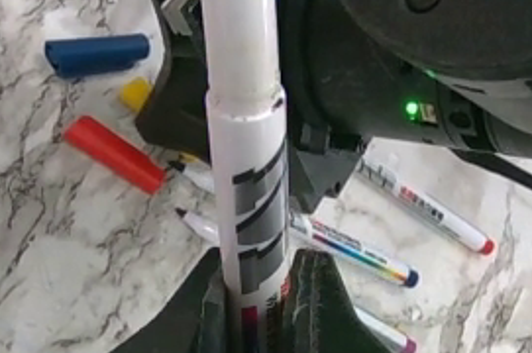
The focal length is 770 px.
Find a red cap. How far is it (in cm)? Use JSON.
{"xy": [89, 134], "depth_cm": 29.0}
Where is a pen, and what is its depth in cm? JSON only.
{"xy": [381, 177], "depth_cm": 37.6}
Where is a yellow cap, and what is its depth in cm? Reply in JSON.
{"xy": [136, 89], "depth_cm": 30.9}
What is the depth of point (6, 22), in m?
0.292
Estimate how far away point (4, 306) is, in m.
0.266
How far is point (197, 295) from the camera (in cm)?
11.3
